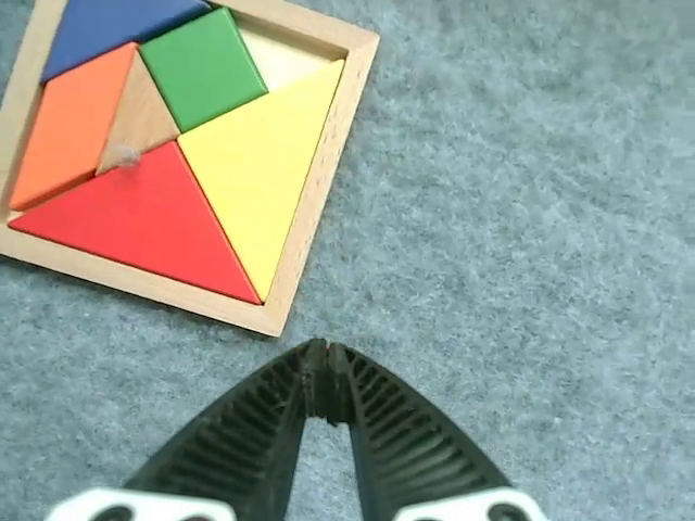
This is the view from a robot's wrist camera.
Is the gripper opening of 5 centimetres too narrow to fit around the green square at (201, 65)?
Answer: no
Is the square wooden tray at (290, 22) down or up from the yellow triangle at (250, 156) as it appears in the image?
Answer: up
On the screen, to get to the green square at (201, 65), which vertical direction does the yellow triangle at (250, 156) need to take?
Answer: up
